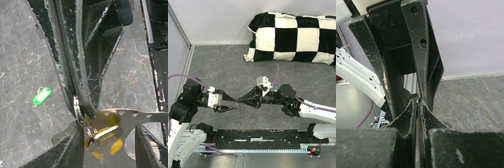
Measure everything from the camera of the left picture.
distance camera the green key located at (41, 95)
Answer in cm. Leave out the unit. 55.0
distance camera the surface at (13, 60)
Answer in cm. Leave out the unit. 64.8
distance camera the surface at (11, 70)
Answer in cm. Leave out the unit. 63.1
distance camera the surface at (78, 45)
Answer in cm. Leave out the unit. 12.3
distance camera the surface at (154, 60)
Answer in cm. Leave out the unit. 51.5
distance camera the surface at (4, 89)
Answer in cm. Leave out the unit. 60.0
